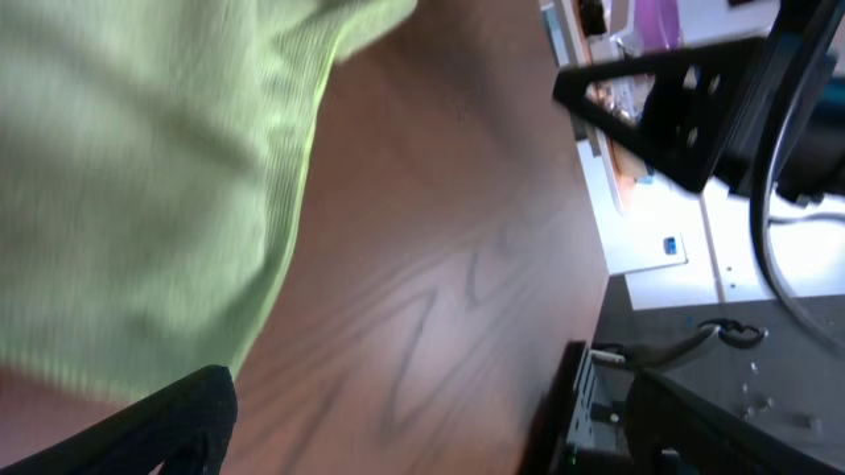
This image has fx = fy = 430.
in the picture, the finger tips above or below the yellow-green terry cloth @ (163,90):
below
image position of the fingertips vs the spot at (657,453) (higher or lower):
higher
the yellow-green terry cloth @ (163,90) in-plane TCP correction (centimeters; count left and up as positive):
9.9, 5.2
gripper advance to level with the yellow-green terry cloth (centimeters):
9.9
